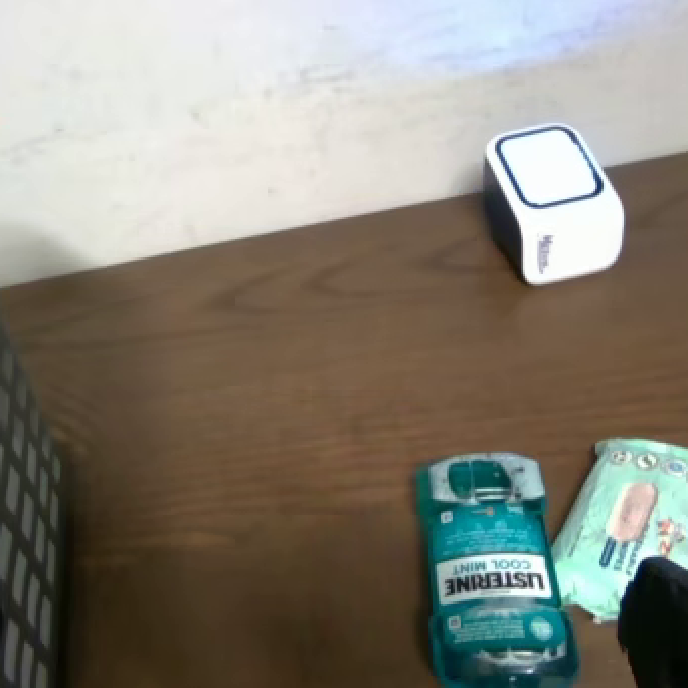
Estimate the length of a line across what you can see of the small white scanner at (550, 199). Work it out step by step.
Physical span ≈ 13.4 cm
Endpoints: (533, 128), (570, 276)
Apparent span = √((570 - 533)² + (276 - 128)²) = 153 px
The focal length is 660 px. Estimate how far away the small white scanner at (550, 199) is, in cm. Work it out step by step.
Distance from the camera = focal length × physical span / apparent span = 660 × 13.4 / 153 = 57.8 cm
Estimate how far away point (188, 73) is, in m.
0.562
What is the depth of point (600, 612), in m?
0.345
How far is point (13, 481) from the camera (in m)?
0.333
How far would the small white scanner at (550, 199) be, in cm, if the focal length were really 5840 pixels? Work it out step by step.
Distance from the camera = focal length × physical span / apparent span = 5840 × 13.4 / 153 = 511.5 cm
